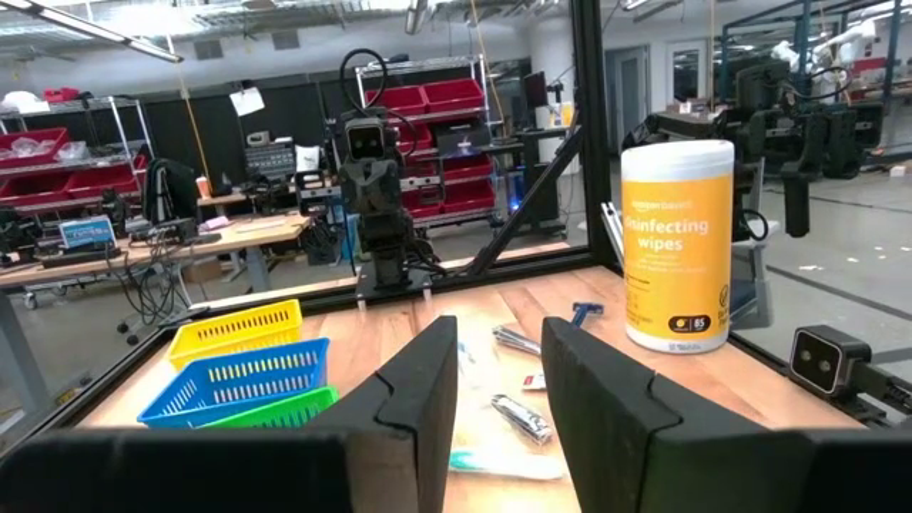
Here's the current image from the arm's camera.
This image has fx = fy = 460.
Which way must the camera pan, right or left, for the white lid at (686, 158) to arrive at the middle of the frame?
Answer: Right
If a spotlight crossed the photo starting at the right edge, would it light the white lid after or before lighting the centre?
Answer: Before
